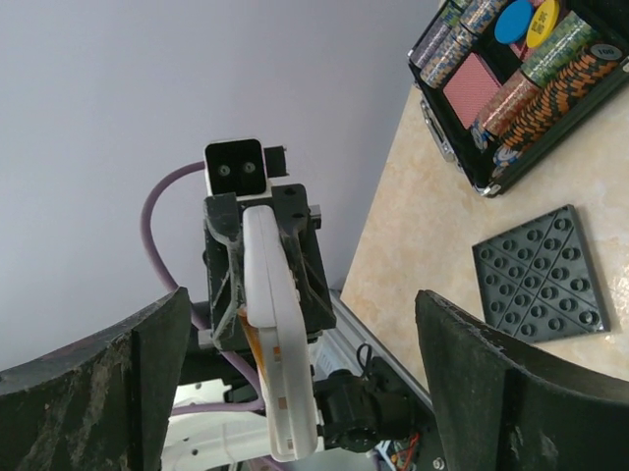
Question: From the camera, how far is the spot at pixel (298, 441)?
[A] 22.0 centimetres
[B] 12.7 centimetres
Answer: [B]

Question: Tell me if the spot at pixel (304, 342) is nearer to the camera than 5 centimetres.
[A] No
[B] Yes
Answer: [A]

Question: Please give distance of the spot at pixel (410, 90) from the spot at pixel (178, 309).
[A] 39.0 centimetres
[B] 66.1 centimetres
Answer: [B]

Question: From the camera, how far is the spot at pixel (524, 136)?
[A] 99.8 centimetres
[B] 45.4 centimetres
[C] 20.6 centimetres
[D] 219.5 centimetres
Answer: [B]

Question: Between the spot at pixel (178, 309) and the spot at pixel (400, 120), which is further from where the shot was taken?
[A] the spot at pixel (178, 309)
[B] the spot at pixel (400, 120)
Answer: [B]

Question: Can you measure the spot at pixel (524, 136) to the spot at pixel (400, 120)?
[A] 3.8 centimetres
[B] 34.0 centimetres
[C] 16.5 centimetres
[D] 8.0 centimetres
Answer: [B]

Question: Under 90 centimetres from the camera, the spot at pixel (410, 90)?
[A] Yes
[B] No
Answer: [A]

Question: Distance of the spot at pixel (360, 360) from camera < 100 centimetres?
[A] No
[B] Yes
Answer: [B]

